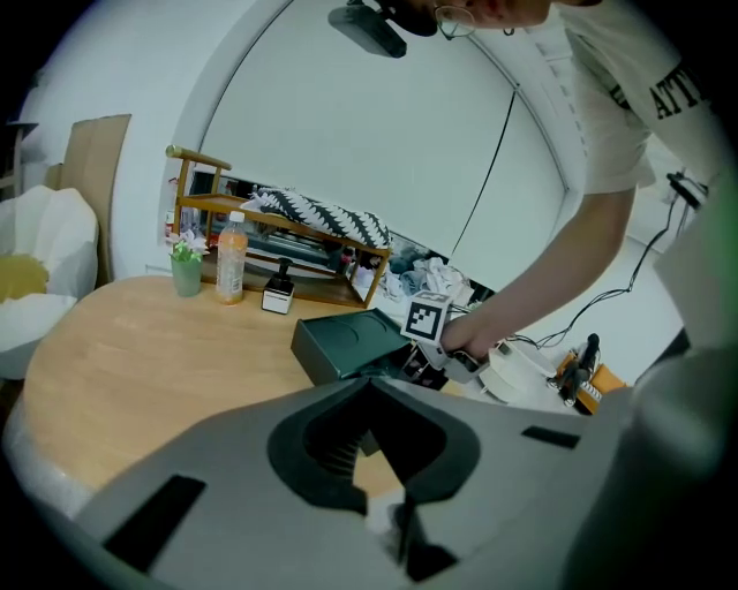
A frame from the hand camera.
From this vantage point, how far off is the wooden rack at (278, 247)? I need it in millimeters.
Roughly 1012 millimetres.
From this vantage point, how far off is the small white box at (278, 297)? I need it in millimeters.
Roughly 408 millimetres.
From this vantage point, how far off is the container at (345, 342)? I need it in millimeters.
Roughly 340 millimetres.
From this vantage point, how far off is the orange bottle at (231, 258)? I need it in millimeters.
Roughly 316 millimetres.
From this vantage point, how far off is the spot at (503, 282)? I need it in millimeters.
Roughly 1793 millimetres.
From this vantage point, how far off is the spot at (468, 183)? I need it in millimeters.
Roughly 1054 millimetres.
